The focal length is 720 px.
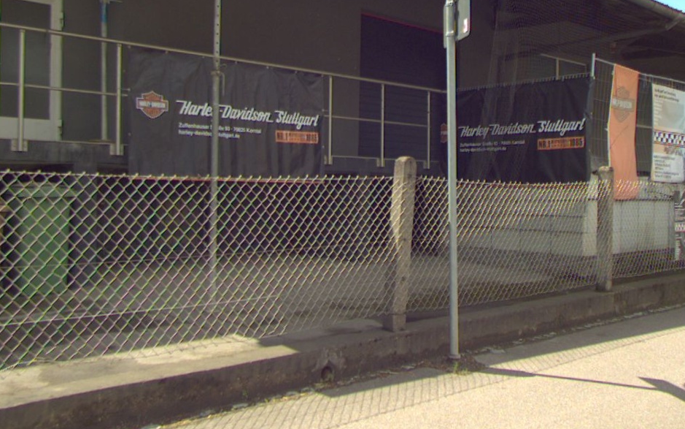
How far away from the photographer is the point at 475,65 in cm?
1434

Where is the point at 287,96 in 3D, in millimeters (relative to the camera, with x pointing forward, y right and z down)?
(9106, -705, -1441)

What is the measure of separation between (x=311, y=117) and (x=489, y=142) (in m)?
2.64

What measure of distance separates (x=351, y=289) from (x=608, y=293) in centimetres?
265

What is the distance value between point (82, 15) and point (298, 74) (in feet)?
9.93

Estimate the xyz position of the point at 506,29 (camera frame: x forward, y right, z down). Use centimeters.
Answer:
(1491, 341, -370)

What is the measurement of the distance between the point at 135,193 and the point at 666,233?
25.4ft

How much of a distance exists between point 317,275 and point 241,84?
2401mm

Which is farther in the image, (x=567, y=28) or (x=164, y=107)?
(x=567, y=28)

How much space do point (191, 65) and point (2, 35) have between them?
12.5 ft

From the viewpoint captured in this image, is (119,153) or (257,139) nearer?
(119,153)

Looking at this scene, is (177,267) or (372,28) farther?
(372,28)

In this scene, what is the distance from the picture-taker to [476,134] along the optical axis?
1032cm

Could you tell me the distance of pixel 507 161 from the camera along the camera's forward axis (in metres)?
10.3

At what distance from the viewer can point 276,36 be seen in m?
11.1

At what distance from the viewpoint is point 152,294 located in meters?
7.29

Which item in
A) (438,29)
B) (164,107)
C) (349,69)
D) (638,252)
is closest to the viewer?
(164,107)

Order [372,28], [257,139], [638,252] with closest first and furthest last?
[257,139], [638,252], [372,28]

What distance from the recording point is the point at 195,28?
10.1 metres

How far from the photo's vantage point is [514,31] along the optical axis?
15150 mm

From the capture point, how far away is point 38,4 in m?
10.6

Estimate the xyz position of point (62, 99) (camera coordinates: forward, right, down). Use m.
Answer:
(9.40, -3.66, -1.44)

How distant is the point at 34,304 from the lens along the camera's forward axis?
21.5 feet
